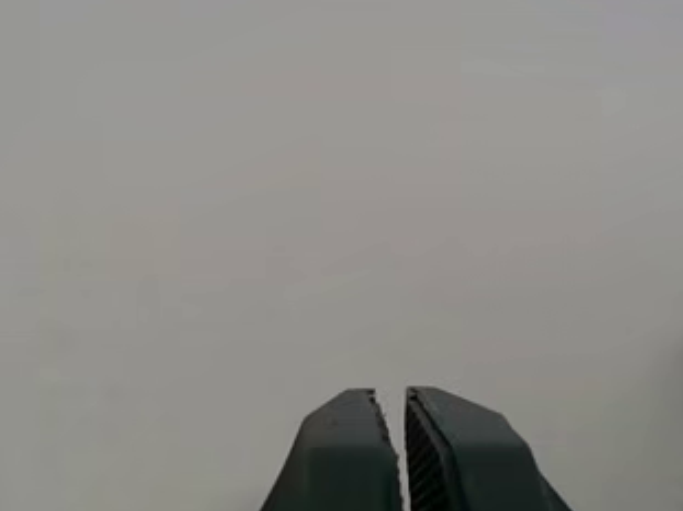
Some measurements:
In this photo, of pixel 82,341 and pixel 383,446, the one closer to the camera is pixel 383,446.
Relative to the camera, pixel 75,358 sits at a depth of 16 cm.
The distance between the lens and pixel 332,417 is 9 cm.
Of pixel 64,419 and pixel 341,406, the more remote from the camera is pixel 64,419.
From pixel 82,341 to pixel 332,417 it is 10 cm.
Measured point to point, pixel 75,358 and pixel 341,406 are 9 cm apart.
